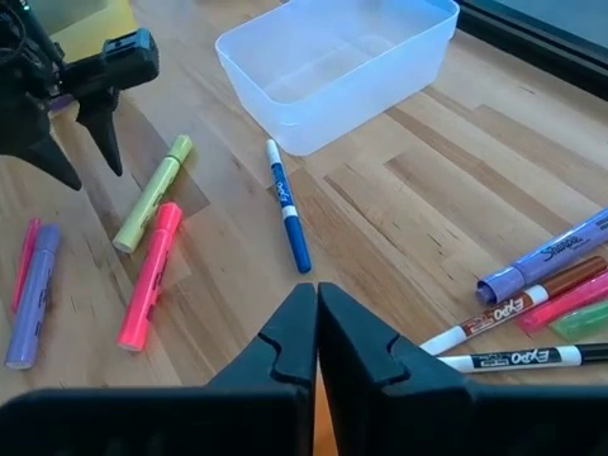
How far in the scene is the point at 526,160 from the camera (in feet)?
1.10

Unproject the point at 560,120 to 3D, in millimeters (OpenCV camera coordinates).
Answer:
(215, -90, 352)

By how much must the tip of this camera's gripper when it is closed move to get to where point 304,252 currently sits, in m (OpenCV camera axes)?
(-0.004, 0.000, 0.190)

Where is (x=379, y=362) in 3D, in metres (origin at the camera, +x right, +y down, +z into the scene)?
(0.012, 0.021, 0.064)

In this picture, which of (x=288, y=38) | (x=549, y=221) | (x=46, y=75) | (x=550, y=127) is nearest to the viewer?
(x=46, y=75)

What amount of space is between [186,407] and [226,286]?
0.896 feet

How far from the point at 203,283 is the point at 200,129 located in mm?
169

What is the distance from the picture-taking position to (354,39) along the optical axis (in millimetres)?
439

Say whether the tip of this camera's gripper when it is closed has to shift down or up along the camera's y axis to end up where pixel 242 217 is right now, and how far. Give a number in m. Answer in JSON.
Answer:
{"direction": "up", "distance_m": 0.027}

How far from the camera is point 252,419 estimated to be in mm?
35

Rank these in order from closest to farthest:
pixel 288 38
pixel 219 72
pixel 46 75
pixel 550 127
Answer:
1. pixel 46 75
2. pixel 550 127
3. pixel 288 38
4. pixel 219 72

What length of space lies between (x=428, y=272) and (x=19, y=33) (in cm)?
30.9

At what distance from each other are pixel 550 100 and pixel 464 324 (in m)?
0.23

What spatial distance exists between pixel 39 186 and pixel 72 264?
11.0 centimetres

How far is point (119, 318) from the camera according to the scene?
0.30 meters

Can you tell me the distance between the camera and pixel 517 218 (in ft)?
1.01

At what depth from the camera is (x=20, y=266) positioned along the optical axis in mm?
320

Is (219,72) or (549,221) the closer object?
(549,221)

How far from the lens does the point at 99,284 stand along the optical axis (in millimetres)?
314

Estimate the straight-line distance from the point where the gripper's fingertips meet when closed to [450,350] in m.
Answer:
0.18

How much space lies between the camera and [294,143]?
0.35 m

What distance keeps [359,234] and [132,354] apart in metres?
0.19

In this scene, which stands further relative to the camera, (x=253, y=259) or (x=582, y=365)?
(x=253, y=259)

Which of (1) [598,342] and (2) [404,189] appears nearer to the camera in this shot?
(1) [598,342]

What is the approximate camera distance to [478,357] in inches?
9.84

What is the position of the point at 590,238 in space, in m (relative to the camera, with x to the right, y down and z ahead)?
(0.189, 0.007, 0.278)

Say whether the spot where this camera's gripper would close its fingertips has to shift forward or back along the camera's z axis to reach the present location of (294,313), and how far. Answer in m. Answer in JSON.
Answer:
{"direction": "back", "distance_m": 0.026}
